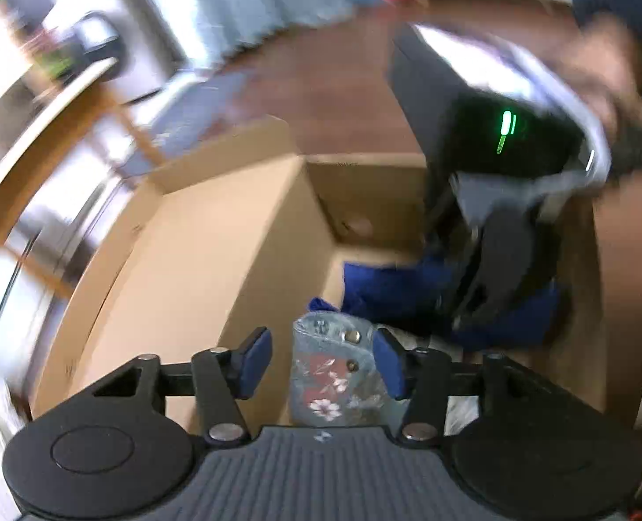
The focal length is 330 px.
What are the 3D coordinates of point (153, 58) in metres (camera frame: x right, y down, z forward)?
(-0.997, -1.196, 1.463)

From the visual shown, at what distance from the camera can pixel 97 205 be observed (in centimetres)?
106.8

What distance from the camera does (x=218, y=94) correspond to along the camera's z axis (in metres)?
1.142

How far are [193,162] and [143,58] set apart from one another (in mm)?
1830

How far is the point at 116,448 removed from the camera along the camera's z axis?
47mm

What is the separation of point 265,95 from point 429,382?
111.5cm

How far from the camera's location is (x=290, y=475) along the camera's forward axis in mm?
47

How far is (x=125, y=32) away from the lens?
1.288 meters

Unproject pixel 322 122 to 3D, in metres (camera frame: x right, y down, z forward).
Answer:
(0.003, -0.361, 0.799)

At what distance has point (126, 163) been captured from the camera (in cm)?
110.8

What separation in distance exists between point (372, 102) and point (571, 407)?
875 millimetres

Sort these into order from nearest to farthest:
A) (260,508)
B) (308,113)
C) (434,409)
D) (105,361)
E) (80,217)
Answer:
(260,508) < (434,409) < (105,361) < (308,113) < (80,217)

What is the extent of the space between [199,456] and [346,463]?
0.028m

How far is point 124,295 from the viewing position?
0.881 feet

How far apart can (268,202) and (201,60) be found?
5.616ft

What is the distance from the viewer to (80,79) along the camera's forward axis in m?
0.483

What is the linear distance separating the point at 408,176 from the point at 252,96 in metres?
1.007

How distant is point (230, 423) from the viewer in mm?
63

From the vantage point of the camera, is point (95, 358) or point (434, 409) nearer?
point (434, 409)

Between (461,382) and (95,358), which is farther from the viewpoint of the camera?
(95,358)

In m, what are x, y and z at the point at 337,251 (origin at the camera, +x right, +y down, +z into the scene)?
(0.016, -0.008, 0.305)

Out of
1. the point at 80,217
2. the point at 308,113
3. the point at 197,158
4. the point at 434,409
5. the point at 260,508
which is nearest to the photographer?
the point at 260,508

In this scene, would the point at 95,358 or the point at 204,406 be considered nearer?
the point at 204,406
